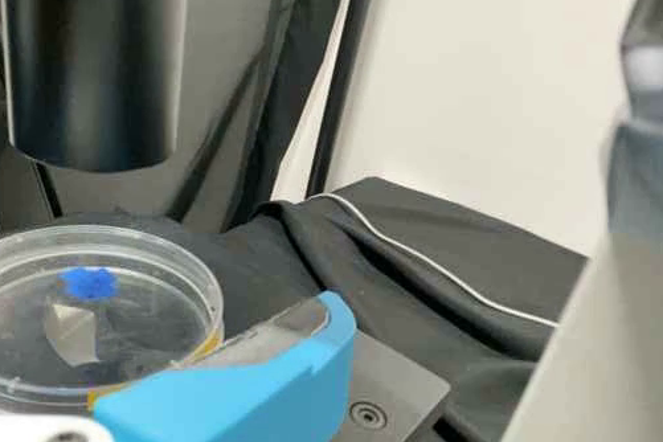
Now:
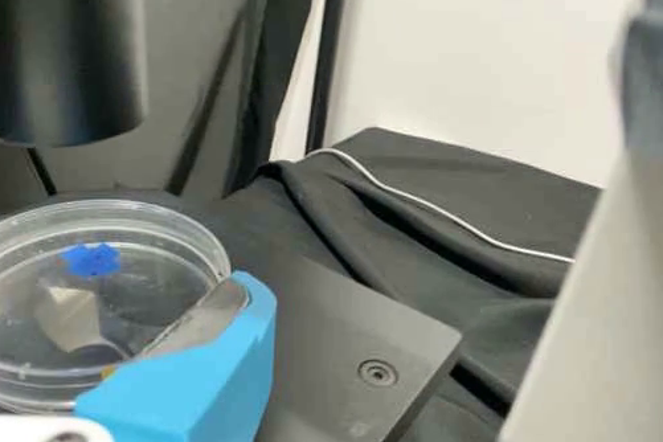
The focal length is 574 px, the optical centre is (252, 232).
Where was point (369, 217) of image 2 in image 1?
[365, 264]
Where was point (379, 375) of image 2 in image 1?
[368, 417]
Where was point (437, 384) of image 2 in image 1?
[423, 431]
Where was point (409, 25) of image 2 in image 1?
[417, 84]
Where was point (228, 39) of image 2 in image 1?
[242, 79]
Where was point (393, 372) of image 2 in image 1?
[383, 416]
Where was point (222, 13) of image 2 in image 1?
[239, 55]
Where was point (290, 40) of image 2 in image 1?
[301, 86]
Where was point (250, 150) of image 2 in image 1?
[253, 187]
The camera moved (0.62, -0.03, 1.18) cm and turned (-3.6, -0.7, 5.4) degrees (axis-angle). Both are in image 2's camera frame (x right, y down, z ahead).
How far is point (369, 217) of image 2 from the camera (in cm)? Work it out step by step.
In image 1: (365, 264)
Lens distortion: small
With the camera's turn undone = (365, 264) rotated by (3.6, 0.7, -5.4) degrees = (373, 217)
Shift in x = 373 - 369 = 4 px, too small to triangulate
Depth ~ 64.3 cm
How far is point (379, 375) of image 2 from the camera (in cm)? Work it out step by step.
In image 1: (368, 417)
Lens distortion: small
With the camera's turn undone = (368, 417) rotated by (3.6, 0.7, -5.4) degrees = (388, 367)
Shift in x = 388 - 379 = 9 px, too small to triangulate
Depth ~ 19.5 cm
